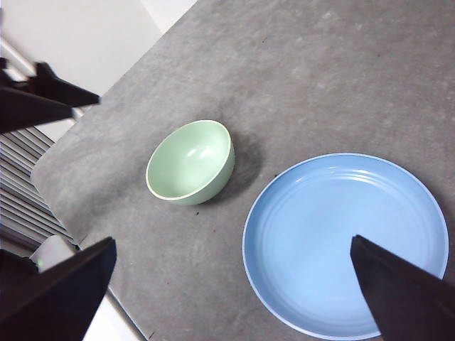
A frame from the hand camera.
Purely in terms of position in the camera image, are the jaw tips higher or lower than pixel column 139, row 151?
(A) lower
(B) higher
A
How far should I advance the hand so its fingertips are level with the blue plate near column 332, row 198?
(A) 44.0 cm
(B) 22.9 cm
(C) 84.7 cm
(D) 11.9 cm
B
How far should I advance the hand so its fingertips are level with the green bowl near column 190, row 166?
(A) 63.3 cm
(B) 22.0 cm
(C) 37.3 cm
C
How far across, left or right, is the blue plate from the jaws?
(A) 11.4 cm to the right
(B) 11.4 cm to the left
A
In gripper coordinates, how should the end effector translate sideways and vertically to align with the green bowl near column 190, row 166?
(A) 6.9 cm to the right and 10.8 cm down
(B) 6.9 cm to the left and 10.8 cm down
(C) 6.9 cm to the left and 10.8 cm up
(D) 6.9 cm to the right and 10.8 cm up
B
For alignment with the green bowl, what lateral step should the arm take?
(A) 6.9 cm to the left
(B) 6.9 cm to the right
A
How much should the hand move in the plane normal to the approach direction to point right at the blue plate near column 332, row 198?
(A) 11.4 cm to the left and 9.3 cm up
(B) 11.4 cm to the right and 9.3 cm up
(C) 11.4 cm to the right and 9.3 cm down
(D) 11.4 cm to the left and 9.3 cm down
C
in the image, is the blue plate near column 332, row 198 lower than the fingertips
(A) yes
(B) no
B
